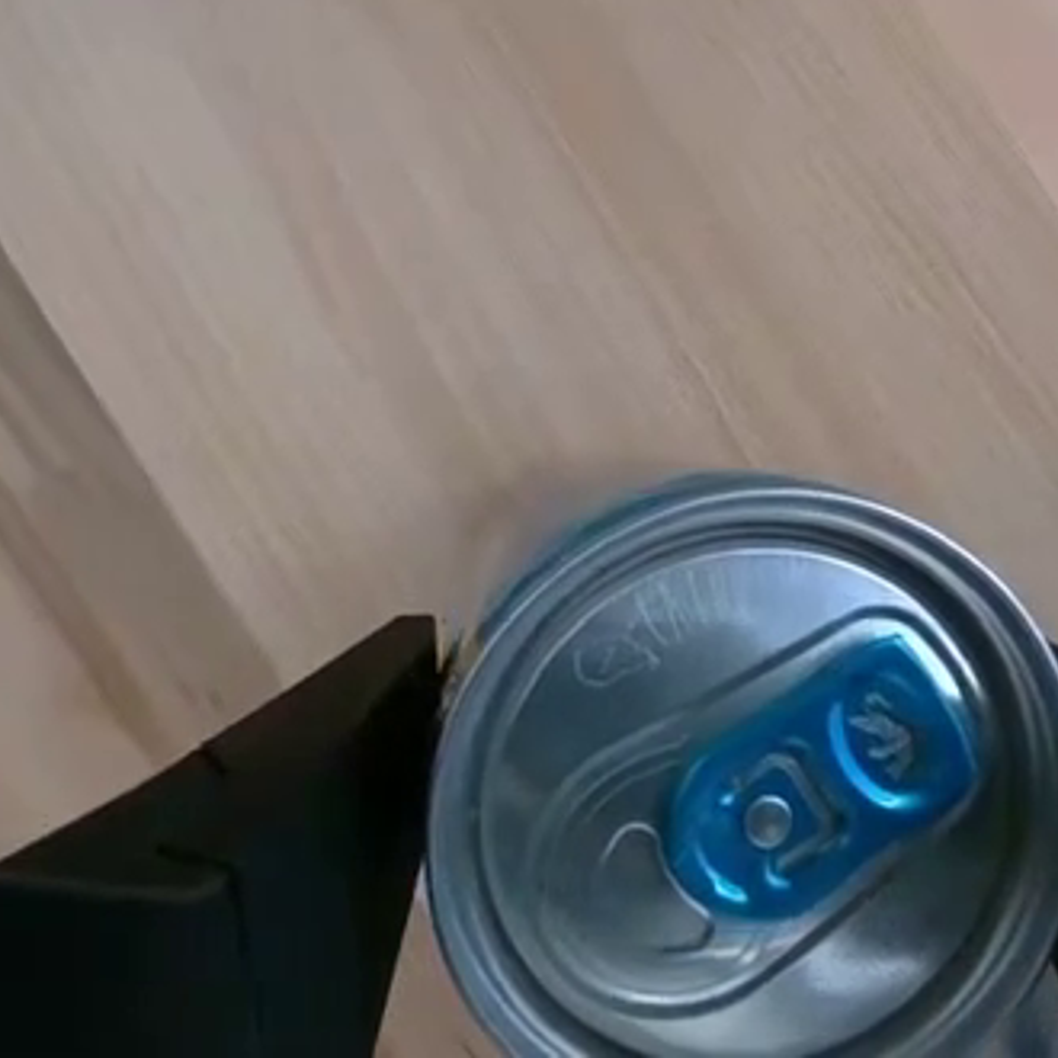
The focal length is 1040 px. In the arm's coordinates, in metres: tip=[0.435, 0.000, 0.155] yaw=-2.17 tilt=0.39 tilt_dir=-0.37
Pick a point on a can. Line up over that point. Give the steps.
Can: pixel (745, 607)
Spot straight below the gripper: (731, 658)
Gap right in the picture ≈ 0.001 m
Gap up in the picture ≈ 0.007 m
Picture right, in the arm's axes = (cos(yaw), sin(yaw)) = (cos(-2.17), sin(-2.17)) = (-0.564, -0.826)
Picture up, in the arm's axes = (-sin(yaw), cos(yaw)) = (0.826, -0.564)
Move = gap right × picture right + gap up × picture up = 0.001 × (-0.564, -0.826) + 0.007 × (0.826, -0.564) = (0.005, -0.005) m
Goal = tip + move = (0.435, 0.000) + (0.005, -0.005) = (0.440, -0.005) m
Length of the move = √(0.005² + (-0.005)²) = 0.007 m
Lined up before the move (within 0.02 m)? 0.007 < 0.02, so yes
